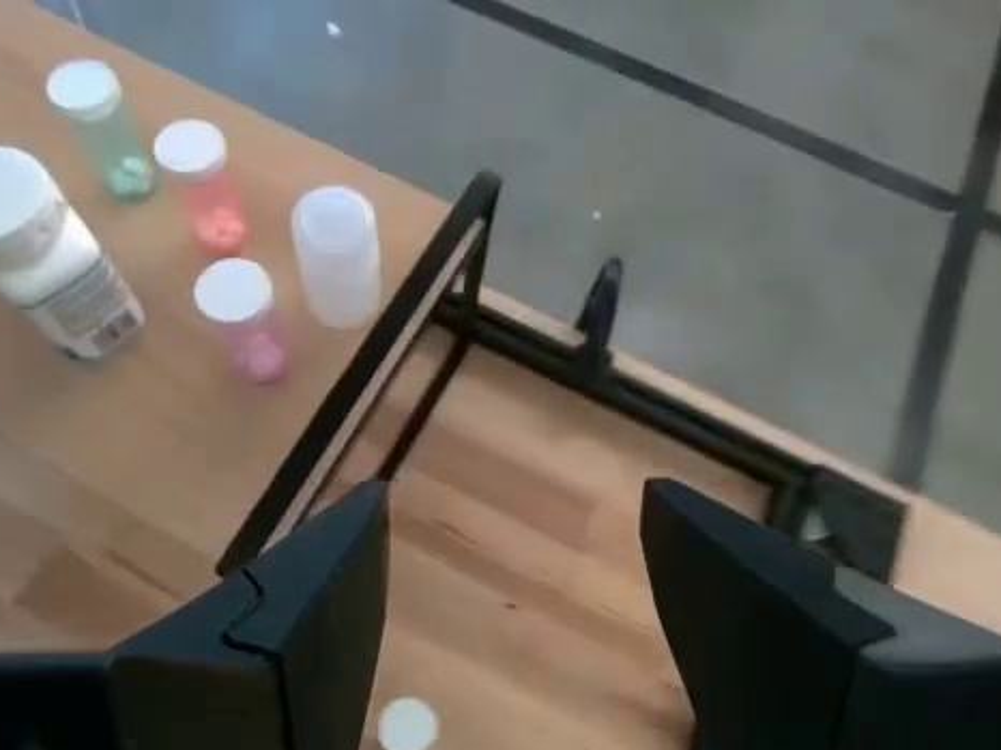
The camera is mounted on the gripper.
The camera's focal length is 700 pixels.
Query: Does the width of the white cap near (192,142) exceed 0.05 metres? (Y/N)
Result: N
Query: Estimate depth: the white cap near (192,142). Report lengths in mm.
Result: Somewhere near 269 millimetres.
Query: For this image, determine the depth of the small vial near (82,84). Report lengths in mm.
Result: It's about 275 millimetres away.
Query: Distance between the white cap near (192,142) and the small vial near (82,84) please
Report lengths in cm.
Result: It comes to 5.4 centimetres.
